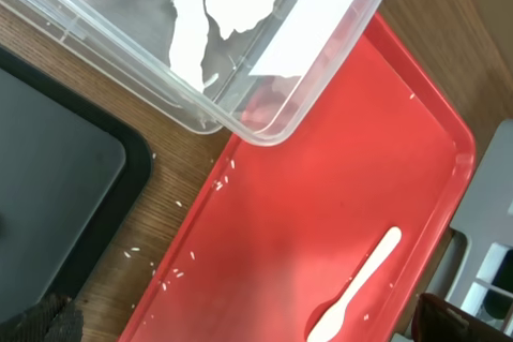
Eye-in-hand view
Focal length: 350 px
**Question:** How much lateral travel brings the tool tip in line with the red tray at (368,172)?
**Answer:** I need to move sideways to line up with the red tray, and the move is 12.4 centimetres right.

**Question:** If we only count the gripper's forward direction, how far is the red tray from the fingertips?
**Answer:** Ignoring sideways offset, the red tray is ahead of the fingertips along the tool axis by 25.4 centimetres.

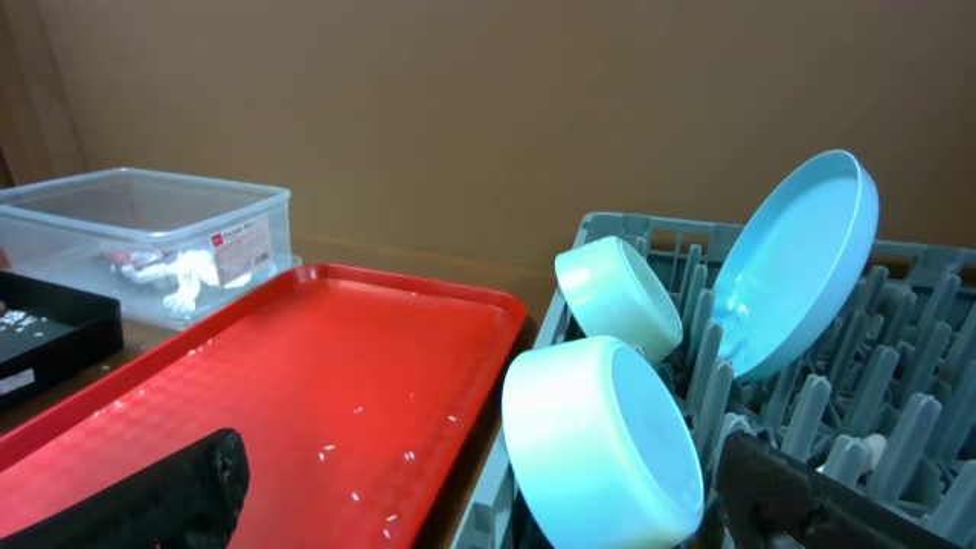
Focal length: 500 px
**Question:** How much lateral travel brings the tool tip in line with the red tray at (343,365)?
**Answer:** I need to move sideways to line up with the red tray, and the move is 12.8 centimetres left.

**Question:** If we only count the gripper's forward direction, how far is the red tray from the fingertips?
**Answer:** Ignoring sideways offset, the red tray is ahead of the fingertips along the tool axis by 29.9 centimetres.

